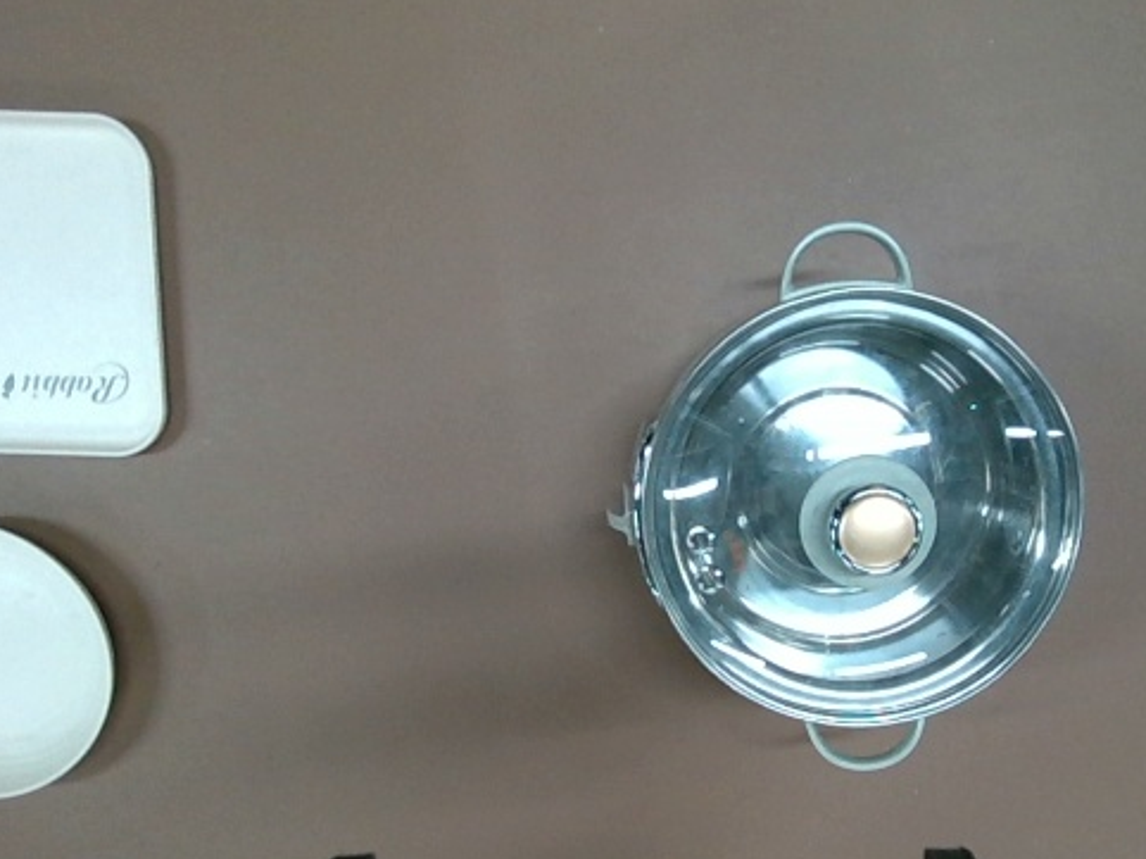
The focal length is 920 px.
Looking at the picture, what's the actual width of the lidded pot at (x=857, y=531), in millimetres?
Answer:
Approximately 237 millimetres.
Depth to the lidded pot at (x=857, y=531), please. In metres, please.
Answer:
That's 0.452 metres.
